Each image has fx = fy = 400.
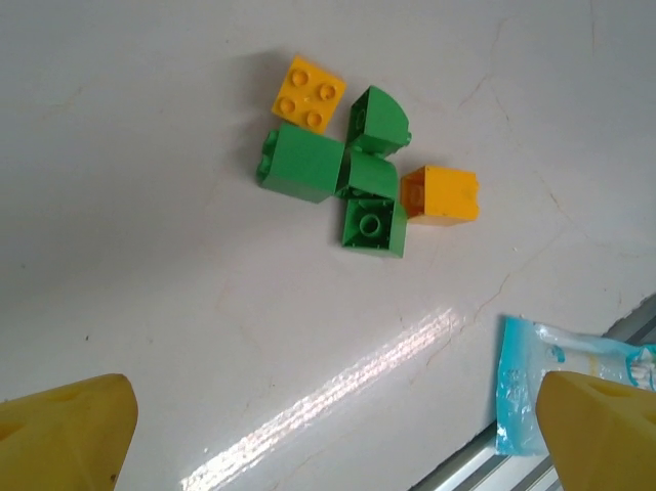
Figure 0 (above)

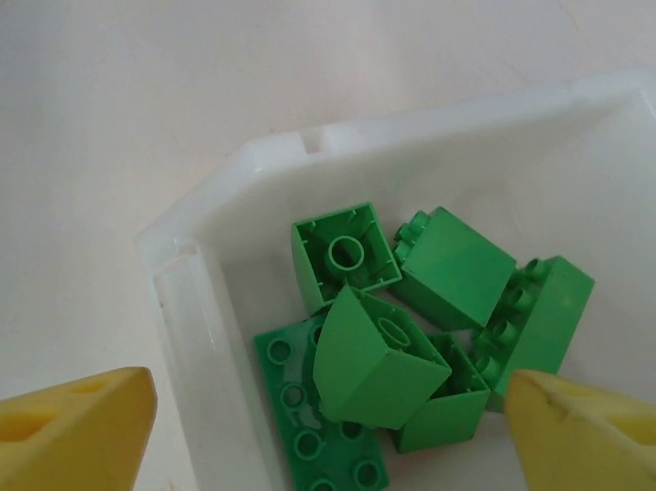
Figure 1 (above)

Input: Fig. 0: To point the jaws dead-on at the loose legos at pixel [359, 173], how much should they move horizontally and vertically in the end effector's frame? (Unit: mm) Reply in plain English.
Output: Pointing the fingers straight at the loose legos at pixel [359, 173] calls for a shift of 15 millimeters right and 7 millimeters up.
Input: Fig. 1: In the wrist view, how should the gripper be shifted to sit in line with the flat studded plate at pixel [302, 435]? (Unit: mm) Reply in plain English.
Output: The planar move that aligns the end effector with the flat studded plate at pixel [302, 435] is 9 millimeters left and 46 millimeters down.
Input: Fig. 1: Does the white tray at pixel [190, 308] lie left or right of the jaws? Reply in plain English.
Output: The white tray at pixel [190, 308] lies to the gripper's left.
